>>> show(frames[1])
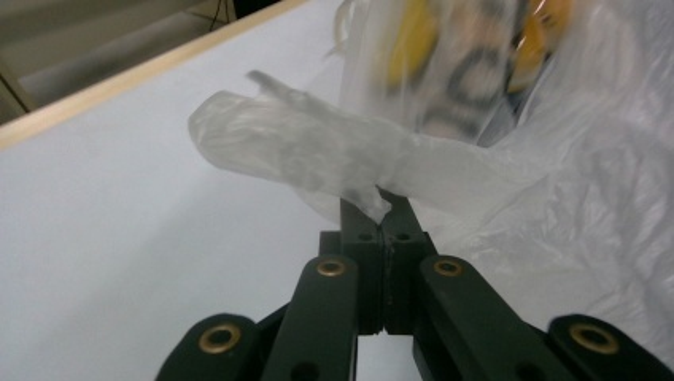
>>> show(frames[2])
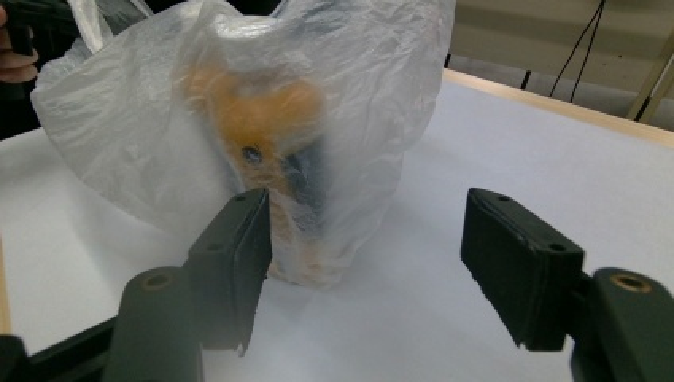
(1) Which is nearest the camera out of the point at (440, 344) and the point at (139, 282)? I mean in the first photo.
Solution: the point at (440, 344)
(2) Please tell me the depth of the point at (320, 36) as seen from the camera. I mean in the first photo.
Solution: 438 mm
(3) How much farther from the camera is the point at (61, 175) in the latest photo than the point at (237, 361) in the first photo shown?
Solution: 340 mm
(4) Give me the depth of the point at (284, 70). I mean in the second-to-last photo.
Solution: 380 mm
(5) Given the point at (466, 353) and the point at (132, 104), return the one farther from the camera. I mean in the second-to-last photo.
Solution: the point at (132, 104)
